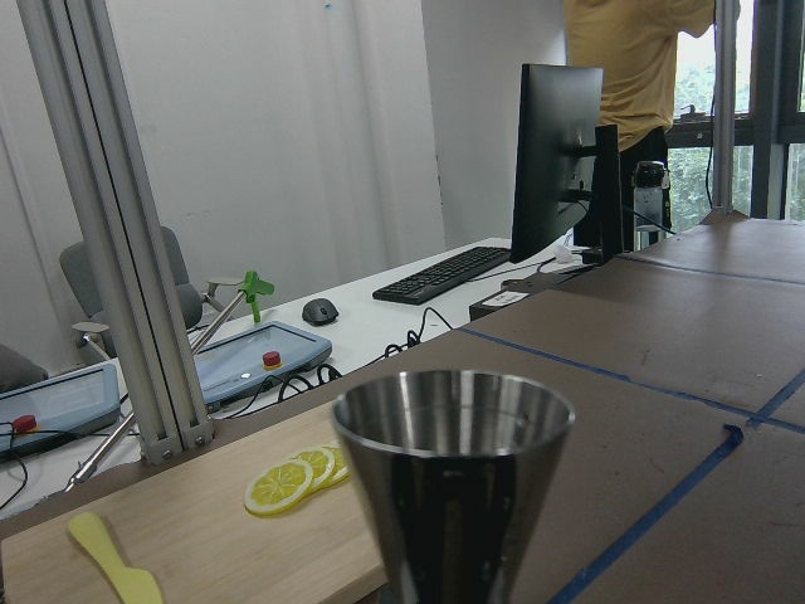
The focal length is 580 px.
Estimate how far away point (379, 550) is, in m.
0.250
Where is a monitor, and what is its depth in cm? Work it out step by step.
Position in the image: (560, 141)
Endpoints: (565, 232), (575, 66)
Size in the image = √((575 - 565)² + (232 - 66)²) = 166 px
True size ≈ 30.9 cm
Distance from the camera = focal length × true size / size in the image = 580 × 30.9 / 166 = 108.0 cm
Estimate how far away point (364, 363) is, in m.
1.020
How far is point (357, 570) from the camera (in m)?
0.387
